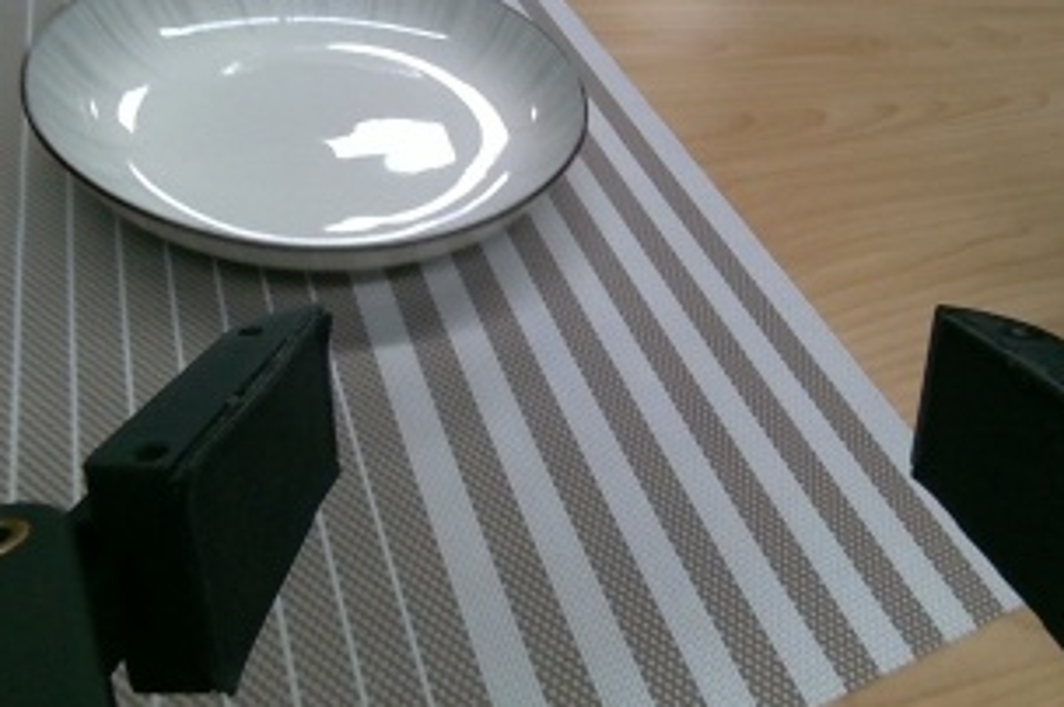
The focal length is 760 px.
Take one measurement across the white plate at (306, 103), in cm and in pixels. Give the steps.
Real span ≈ 17.0 cm
Edge pixels: (26, 110), (582, 110)
Span in pixels = 582 - 26 = 556 px
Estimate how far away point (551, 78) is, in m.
0.292
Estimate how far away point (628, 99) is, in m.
0.340
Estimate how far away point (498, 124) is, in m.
0.300
